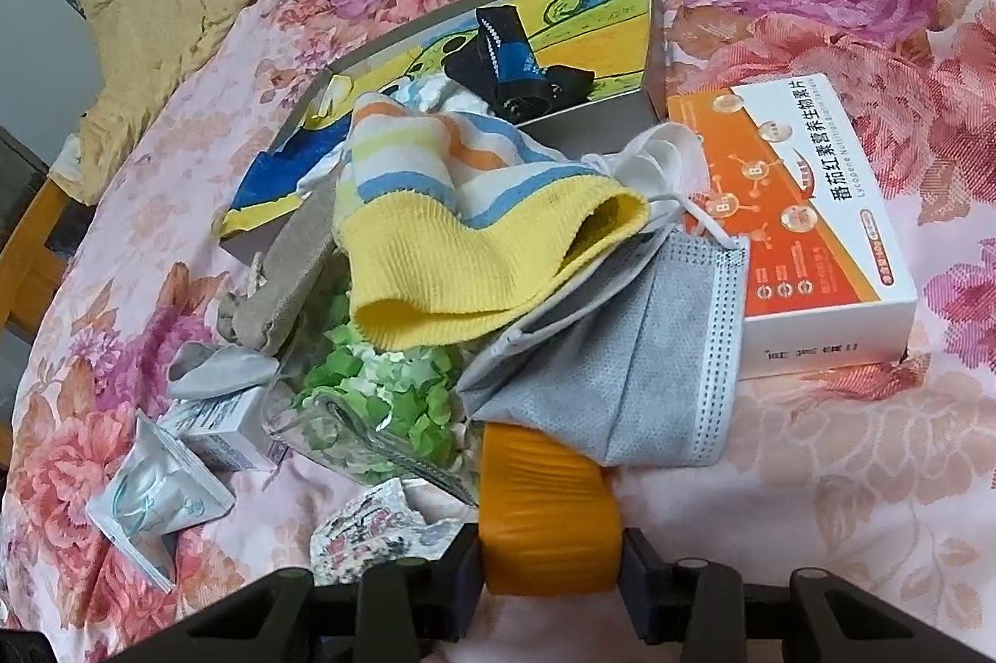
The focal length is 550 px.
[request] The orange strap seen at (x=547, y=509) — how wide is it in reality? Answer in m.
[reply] My estimate is 0.035 m.
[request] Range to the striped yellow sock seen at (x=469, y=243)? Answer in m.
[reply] Roughly 0.154 m from the viewpoint.
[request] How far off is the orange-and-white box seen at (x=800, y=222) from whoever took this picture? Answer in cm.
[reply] I'd estimate 16.5 cm.
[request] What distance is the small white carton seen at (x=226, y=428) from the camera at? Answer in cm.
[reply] Approximately 25.1 cm.
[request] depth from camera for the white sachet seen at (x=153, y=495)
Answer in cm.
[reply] Its depth is about 22.9 cm.
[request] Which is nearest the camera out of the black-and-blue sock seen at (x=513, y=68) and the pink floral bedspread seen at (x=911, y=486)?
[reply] The nearer one is the pink floral bedspread.
